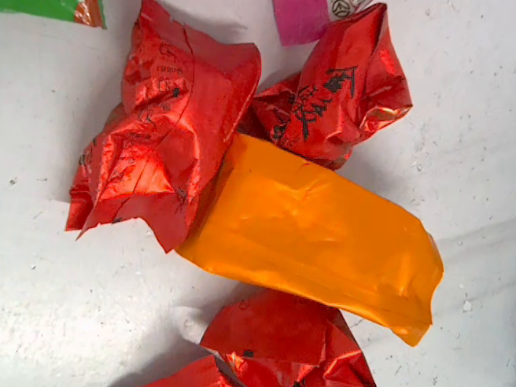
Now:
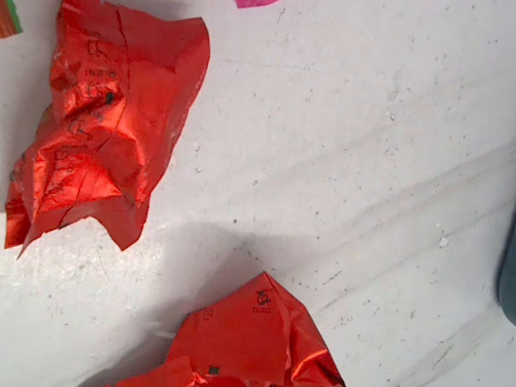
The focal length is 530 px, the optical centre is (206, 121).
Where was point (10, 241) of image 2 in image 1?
[70, 224]
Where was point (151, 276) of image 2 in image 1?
[184, 287]
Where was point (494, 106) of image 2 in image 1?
out of view
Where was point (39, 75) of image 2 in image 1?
[111, 76]
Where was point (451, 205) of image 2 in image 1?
[474, 269]
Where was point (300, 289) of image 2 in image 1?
hidden
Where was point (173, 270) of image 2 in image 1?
[205, 284]
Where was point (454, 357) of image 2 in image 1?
out of view
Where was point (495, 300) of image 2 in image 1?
out of view
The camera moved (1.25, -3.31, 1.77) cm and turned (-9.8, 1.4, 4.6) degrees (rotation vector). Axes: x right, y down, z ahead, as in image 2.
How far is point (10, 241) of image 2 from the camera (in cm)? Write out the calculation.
In image 1: (70, 224)
Lens distortion: small, but non-square pixels can throw off triangulation
Depth ~ 18.2 cm
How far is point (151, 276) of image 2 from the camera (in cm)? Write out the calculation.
In image 1: (184, 287)
Lens distortion: small, but non-square pixels can throw off triangulation
Depth ~ 23.3 cm
